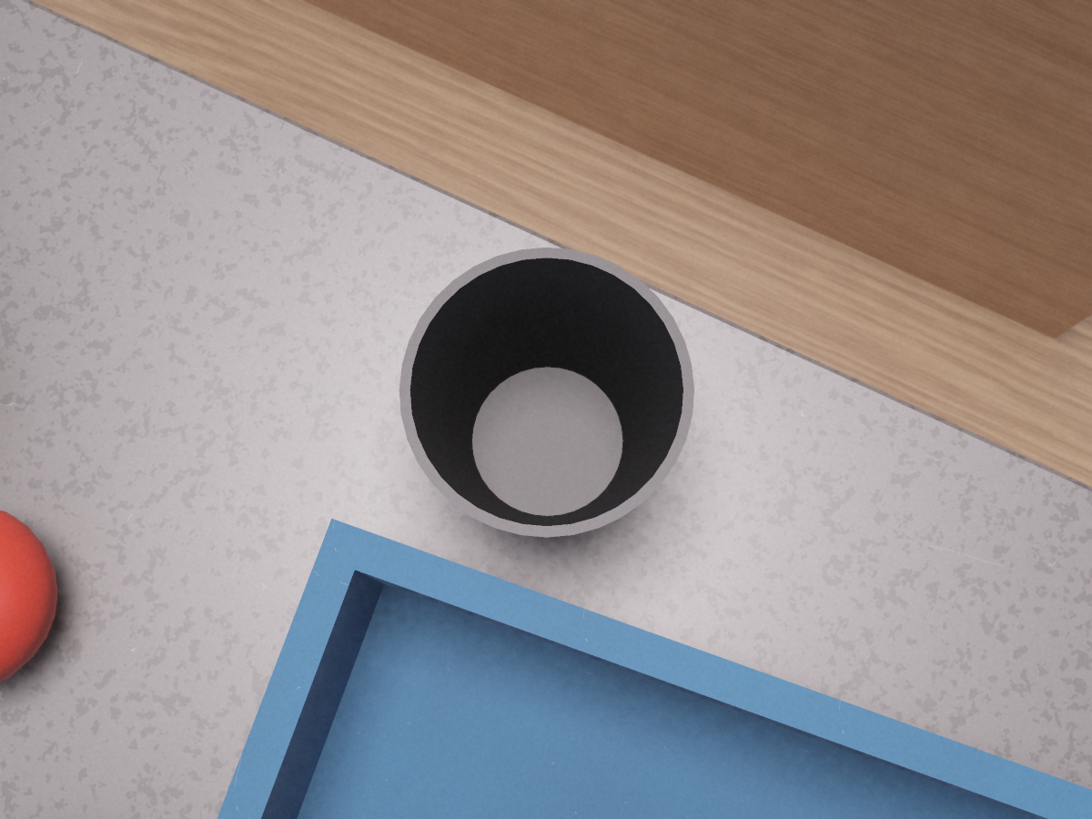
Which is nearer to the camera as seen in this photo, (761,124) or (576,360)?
(576,360)

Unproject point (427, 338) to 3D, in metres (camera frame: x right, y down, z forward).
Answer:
(-0.033, -0.020, 0.397)

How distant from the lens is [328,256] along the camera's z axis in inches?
19.46

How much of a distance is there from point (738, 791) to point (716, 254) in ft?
2.96

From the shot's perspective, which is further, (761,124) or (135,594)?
(761,124)

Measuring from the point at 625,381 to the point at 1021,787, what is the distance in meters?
0.17

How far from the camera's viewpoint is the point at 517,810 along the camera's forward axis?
0.46 meters

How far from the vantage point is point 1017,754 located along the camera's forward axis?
0.46 metres

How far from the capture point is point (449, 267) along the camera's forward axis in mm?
493

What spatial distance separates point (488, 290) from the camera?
0.41m

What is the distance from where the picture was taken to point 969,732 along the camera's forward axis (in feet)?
1.53

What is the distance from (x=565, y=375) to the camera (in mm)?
482

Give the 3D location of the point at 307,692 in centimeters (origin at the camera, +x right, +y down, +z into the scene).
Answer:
(-6.6, 7.8, 39.4)

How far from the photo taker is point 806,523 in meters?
0.48

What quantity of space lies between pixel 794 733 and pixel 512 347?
15.5 centimetres

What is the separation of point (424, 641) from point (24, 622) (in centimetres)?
12.4

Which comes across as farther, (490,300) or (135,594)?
(135,594)
